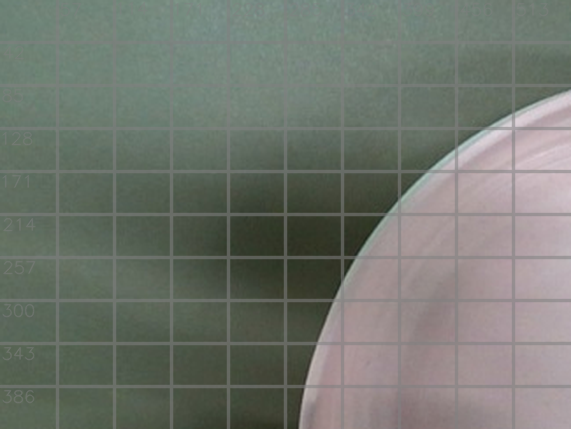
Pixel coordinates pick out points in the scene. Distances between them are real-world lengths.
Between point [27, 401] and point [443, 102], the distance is 15.2 centimeters.
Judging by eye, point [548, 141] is 17.2 centimeters from the camera.
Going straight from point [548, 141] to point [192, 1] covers 10.3 centimeters.
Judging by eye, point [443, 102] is 19.3 centimeters from the camera.
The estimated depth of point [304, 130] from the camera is 19.6 centimeters.
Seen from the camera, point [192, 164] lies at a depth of 19.9 centimeters.
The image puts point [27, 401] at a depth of 21.3 centimeters.
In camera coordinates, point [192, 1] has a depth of 19.1 centimeters.
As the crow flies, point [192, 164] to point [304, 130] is 3.3 centimeters.
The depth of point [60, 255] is 20.5 centimeters.
